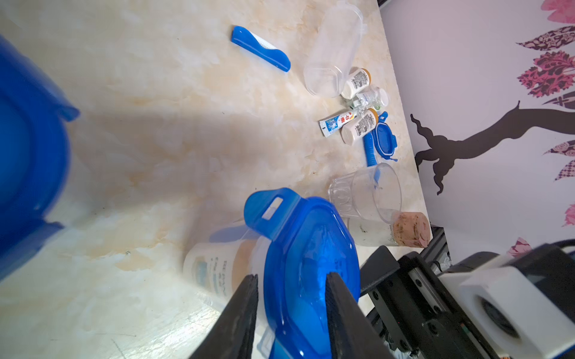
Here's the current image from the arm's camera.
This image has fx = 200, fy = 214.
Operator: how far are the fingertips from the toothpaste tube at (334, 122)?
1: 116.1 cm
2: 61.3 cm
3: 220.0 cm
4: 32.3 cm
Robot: 4
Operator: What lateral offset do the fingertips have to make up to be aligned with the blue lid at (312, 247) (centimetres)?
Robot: right: 1.3 cm
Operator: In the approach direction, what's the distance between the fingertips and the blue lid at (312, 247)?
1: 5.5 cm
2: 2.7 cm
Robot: 2
